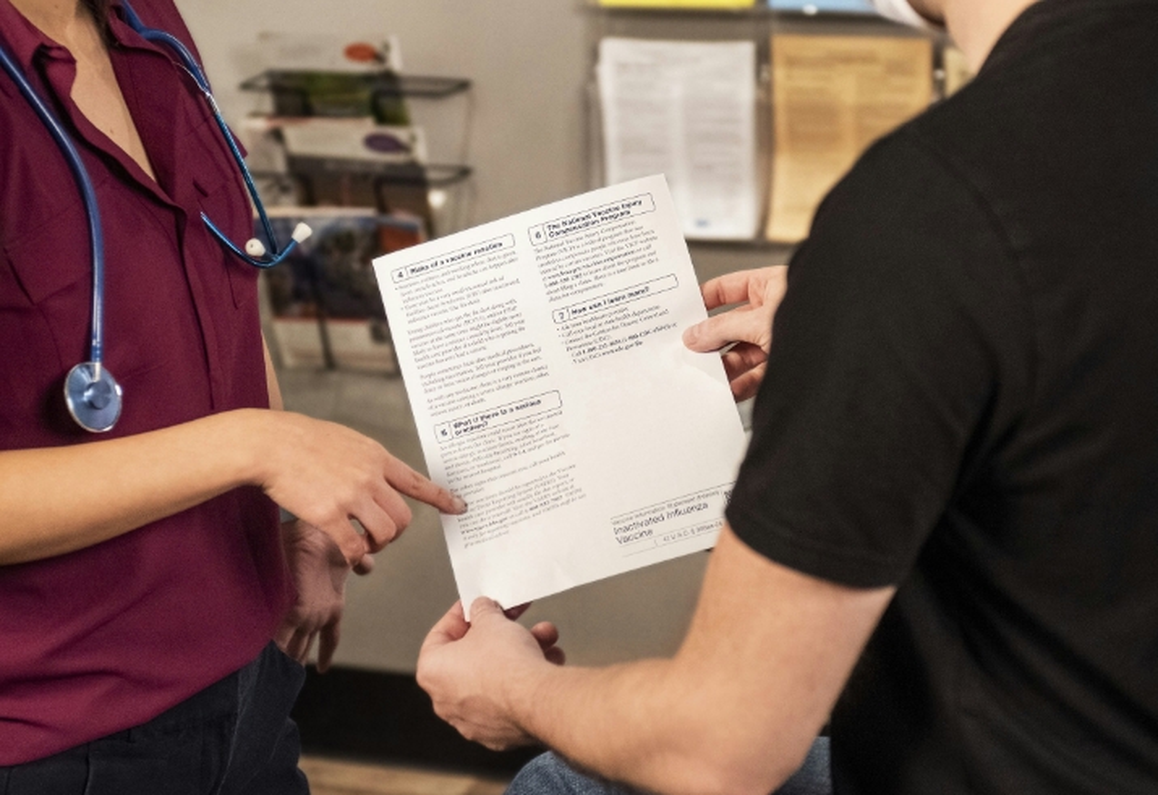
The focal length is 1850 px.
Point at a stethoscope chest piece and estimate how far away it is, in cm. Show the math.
Position in the image: (93, 397)
Opposite edges: (81, 365), (106, 431)
Apparent size = sqrt((106 - 81)**2 + (431 - 365)**2) = 71 px
True size ~ 4.7 cm
Distance = focal length * true size / apparent size = 1850 * 4.7 / 71 = 122.5 cm
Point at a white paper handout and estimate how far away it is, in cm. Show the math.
Position in the image: (566, 391)
Opposite edges: (536, 209), (595, 578)
Apparent size = sqrt((595 - 536)**2 + (578 - 209)**2) = 374 px
True size ~ 27.3 cm
Distance = focal length * true size / apparent size = 1850 * 27.3 / 374 = 135.0 cm
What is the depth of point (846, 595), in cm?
103.0
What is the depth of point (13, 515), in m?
1.197
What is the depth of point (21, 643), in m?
1.250
